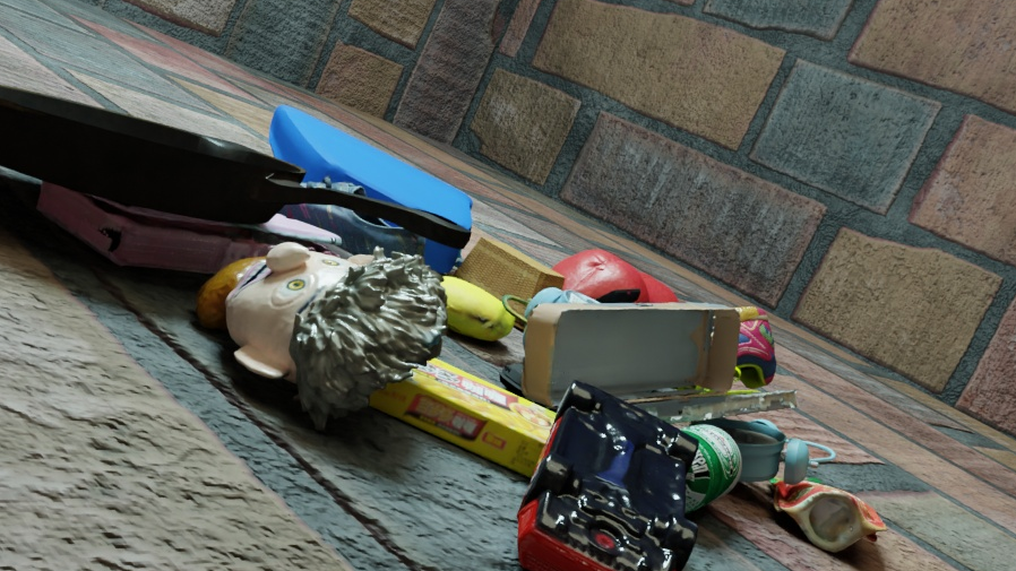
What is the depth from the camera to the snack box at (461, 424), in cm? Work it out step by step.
Edge pixels: (372, 394), (535, 469)
True size parallel to the image plane ≈ 11.2 cm
Apparent size = √((535 − 372)² + (469 − 394)²) = 179 px
Focal length ≈ 1040 px
Depth = focal length × true size ÷ apparent size = 1040 × 11.2 ÷ 179 = 65.1 cm
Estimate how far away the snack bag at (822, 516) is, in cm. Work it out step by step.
Edge pixels: (776, 480), (858, 541)
True size parallel to the image plane ≈ 8.0 cm
Apparent size = √((858 − 776)² + (541 − 480)²) = 102 px
Depth = focal length × true size ÷ apparent size = 1040 × 8.0 ÷ 102 = 81.6 cm
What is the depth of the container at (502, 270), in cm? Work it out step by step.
Edge pixels: (475, 242), (560, 287)
True size parallel to the image plane ≈ 10.0 cm
Apparent size = √((560 − 475)² + (287 − 242)²) = 96 px
Depth = focal length × true size ÷ apparent size = 1040 × 10.0 ÷ 96 = 108.3 cm
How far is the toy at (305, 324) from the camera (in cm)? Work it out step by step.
Edge pixels: (195, 313), (446, 313)
True size parallel to the image plane ≈ 14.2 cm
Apparent size = 446 − 195 = 251 px
Depth = focal length × true size ÷ apparent size = 1040 × 14.2 ÷ 251 = 58.8 cm
